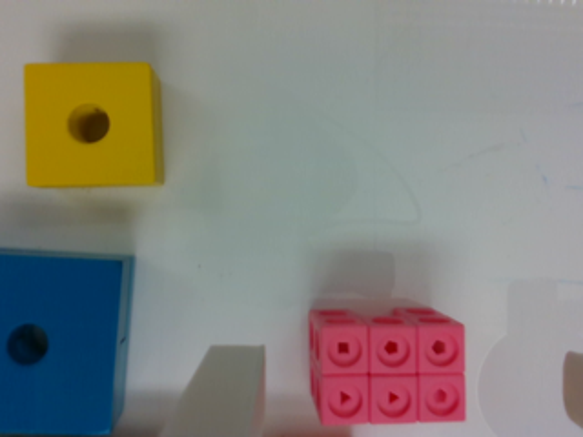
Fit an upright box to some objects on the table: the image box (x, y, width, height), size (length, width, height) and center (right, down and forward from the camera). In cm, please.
- pink linking cube block: [310, 310, 58, 65], [2.2, 2.1, 3.8], [1.9, 5.2, 24.4] cm
- pink linking cube block: [394, 308, 71, 65], [2.2, 2.0, 3.9], [5.9, 5.2, 24.7] cm
- yellow block: [24, 62, 140, 126], [5.2, 4.9, 3.0], [-8.1, -3.7, 24.2] cm

